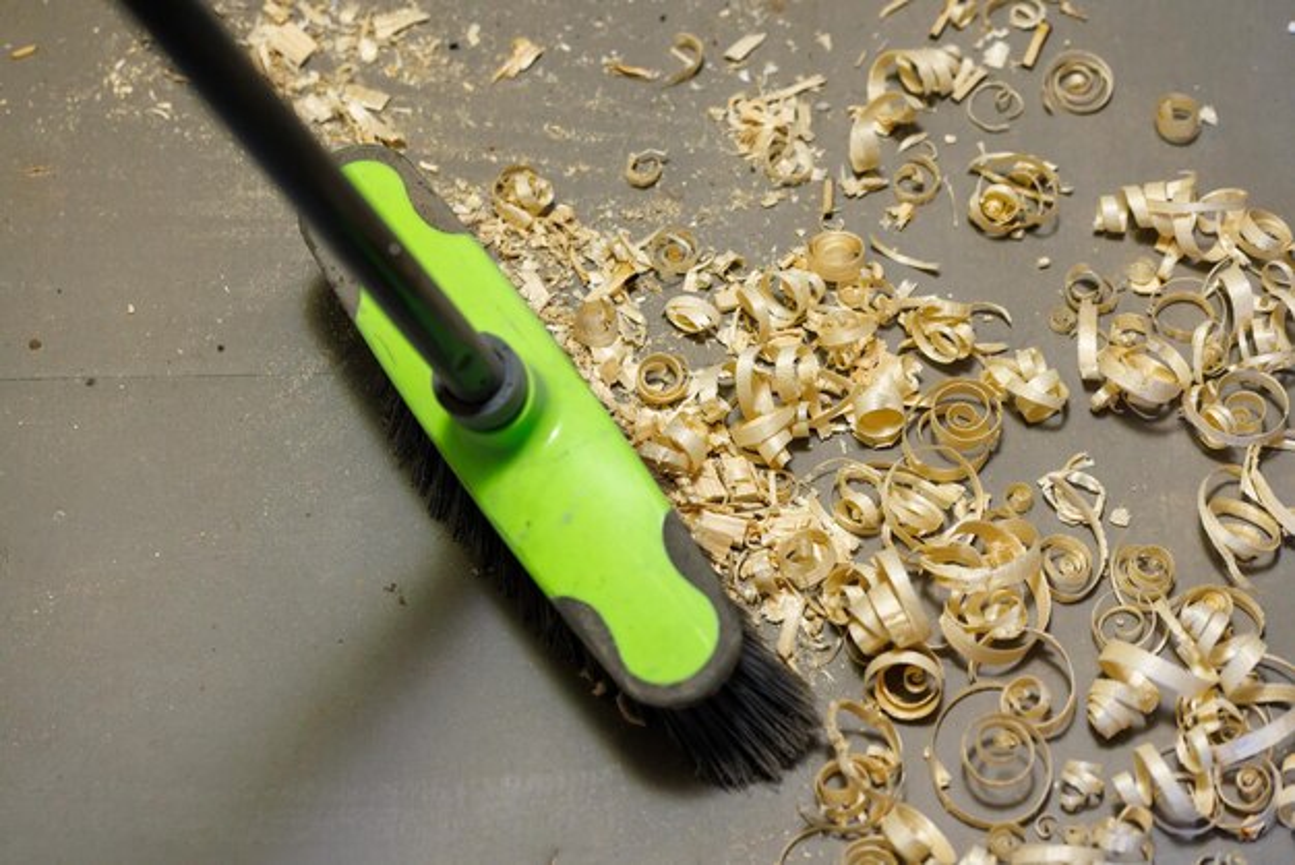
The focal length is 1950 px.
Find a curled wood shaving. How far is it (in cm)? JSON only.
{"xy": [994, 766], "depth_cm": 86.2}
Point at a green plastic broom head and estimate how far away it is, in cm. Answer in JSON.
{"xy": [551, 466], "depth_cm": 82.9}
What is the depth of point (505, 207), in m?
0.950
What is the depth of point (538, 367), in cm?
84.1
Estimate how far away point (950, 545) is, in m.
0.877
